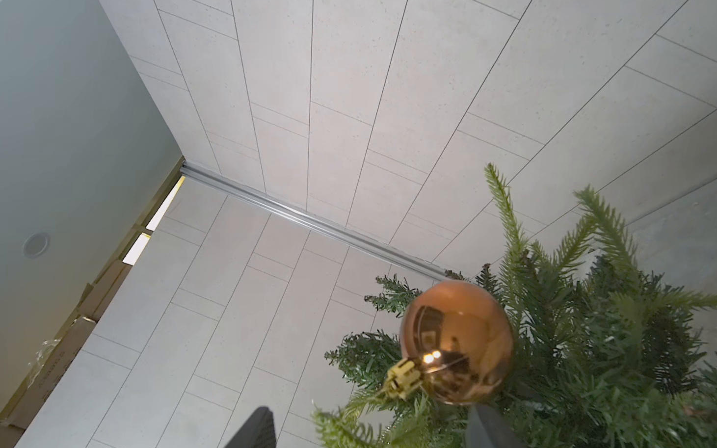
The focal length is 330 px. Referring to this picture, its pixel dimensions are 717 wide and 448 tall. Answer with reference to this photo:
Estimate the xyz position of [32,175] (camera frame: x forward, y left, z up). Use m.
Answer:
(1.371, 1.299, 0.180)

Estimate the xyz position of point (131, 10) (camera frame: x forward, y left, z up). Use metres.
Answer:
(0.568, 0.374, 0.329)

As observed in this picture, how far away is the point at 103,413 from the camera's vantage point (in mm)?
729

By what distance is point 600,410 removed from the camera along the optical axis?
178 millimetres

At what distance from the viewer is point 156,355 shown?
783mm

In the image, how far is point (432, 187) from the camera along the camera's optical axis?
2.172 feet

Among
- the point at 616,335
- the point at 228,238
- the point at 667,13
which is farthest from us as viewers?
the point at 228,238

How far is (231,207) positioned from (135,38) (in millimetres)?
424

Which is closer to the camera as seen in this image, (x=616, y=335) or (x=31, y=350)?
(x=616, y=335)

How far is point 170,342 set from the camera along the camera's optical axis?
79.7 cm

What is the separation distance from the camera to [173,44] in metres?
0.599

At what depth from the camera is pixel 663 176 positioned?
1.517 ft

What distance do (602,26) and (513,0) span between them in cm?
9.9

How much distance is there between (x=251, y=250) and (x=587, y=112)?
78.7 cm

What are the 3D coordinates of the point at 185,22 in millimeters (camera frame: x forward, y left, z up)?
(549, 278, 302)

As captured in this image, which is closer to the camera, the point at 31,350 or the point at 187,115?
the point at 187,115

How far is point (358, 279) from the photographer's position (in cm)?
90.7

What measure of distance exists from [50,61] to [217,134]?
1.025 m

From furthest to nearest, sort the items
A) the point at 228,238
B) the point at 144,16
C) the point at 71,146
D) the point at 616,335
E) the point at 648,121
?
the point at 71,146
the point at 228,238
the point at 144,16
the point at 648,121
the point at 616,335

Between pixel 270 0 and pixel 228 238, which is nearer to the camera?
pixel 270 0

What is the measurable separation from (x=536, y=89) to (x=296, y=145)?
46.3 cm

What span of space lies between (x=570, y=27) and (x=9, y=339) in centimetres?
216.5

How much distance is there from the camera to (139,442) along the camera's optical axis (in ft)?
2.353
